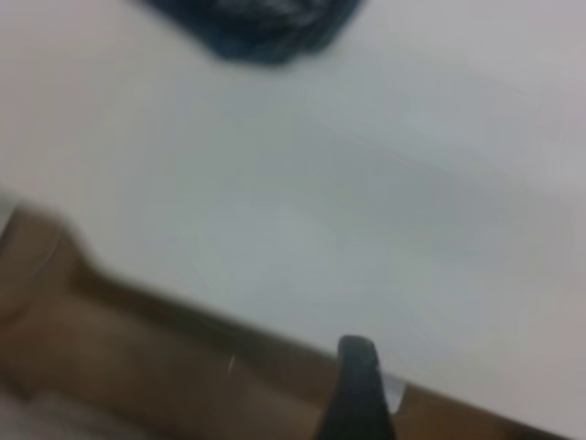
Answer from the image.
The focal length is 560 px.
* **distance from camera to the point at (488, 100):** 42.2 cm.
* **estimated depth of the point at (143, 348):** 38.0 cm.
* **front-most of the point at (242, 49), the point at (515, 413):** The point at (515, 413).
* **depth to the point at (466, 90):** 42.5 cm.
